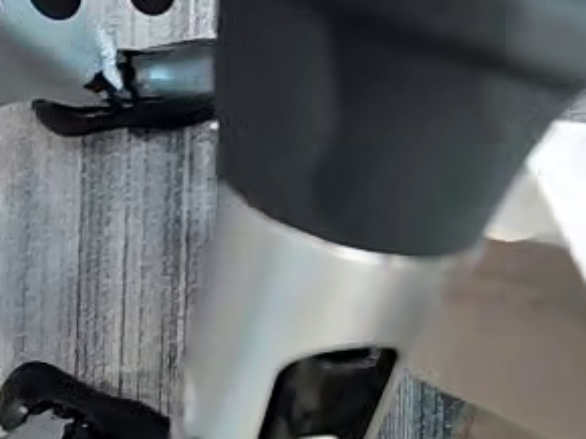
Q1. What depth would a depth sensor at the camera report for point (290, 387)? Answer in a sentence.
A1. From where the picture was taken, point (290, 387) is about 0.081 m away.

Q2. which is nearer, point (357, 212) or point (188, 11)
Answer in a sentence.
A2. In this photo, of point (357, 212) and point (188, 11), the one closer to the camera is point (357, 212).

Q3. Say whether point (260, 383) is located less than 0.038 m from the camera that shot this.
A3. no

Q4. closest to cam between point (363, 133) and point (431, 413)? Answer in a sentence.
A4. Looking at point (363, 133) and point (431, 413), what sits nearer the lens is point (363, 133).

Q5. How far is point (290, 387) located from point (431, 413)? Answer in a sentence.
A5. A straight line from point (290, 387) to point (431, 413) would be 0.577 m long.

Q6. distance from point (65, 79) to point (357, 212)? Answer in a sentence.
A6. The straight-line distance between point (65, 79) and point (357, 212) is 0.356 m.

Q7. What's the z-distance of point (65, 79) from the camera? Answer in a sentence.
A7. Relative to the camera, point (65, 79) sits at a depth of 0.376 m.

